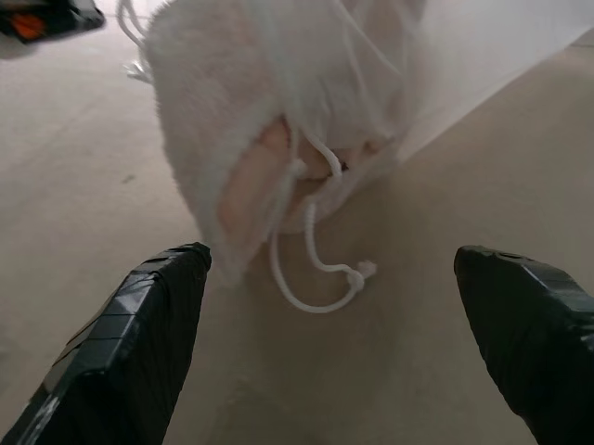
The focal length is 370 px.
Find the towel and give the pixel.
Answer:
(218, 121)

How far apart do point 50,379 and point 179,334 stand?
2.6 cm

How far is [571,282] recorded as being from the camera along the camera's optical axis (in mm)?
69

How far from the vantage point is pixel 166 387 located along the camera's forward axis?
0.237 ft

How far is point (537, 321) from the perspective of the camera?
6.8cm

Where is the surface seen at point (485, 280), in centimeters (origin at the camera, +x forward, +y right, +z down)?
(8.6, 4.6, 1.4)

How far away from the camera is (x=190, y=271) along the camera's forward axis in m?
0.08

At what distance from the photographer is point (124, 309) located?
64 mm

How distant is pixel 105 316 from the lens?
0.207ft

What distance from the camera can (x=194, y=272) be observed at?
3.23 inches

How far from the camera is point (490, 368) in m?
0.08

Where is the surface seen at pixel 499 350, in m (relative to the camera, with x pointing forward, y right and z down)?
(0.079, 0.045, 0.028)

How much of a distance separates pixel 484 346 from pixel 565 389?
0.075 feet

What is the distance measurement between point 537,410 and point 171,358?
72 millimetres
